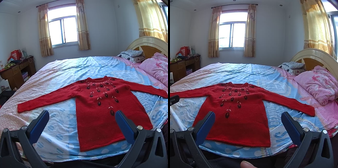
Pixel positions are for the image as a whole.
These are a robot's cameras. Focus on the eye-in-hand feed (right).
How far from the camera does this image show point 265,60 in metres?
2.396

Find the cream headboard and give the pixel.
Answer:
(324,56)

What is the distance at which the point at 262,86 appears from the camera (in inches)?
27.03

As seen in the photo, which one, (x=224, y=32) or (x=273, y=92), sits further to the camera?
(x=224, y=32)

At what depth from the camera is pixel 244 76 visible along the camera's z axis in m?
0.899

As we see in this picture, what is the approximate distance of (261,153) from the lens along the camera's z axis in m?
0.209

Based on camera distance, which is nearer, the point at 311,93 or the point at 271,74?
the point at 311,93

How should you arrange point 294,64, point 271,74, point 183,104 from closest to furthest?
1. point 183,104
2. point 271,74
3. point 294,64

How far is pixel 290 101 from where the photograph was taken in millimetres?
495

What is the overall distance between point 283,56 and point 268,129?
2.515m

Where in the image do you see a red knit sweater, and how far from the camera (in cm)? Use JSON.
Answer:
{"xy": [236, 107], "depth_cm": 40.5}

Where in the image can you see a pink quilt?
(321,82)

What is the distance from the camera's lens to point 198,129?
56 millimetres

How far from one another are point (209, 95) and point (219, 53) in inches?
88.46

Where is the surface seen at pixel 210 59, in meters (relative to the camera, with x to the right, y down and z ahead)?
(-1.430, -0.834, 2.291)

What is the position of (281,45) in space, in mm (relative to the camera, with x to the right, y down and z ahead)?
(910, -1239, 2252)

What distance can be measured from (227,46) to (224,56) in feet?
1.148

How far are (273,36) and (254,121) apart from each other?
2.544m

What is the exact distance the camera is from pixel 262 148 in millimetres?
229

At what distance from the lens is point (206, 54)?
2197mm
